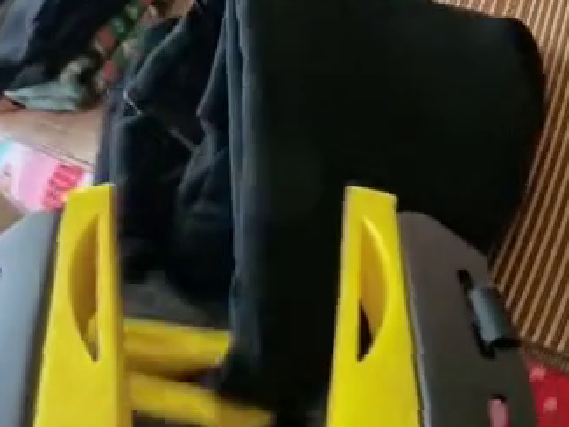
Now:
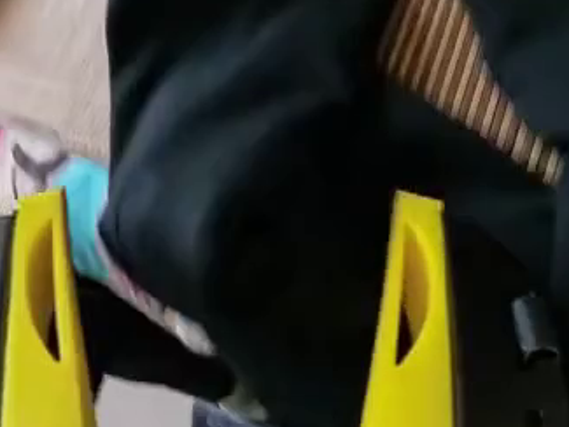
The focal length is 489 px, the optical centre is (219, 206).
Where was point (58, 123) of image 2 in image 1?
hidden
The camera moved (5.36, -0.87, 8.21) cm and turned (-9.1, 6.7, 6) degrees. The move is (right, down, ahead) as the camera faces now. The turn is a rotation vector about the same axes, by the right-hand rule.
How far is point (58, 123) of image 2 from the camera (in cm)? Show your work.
In image 1: hidden, so can't triangulate
Depth ≈ 34.4 cm
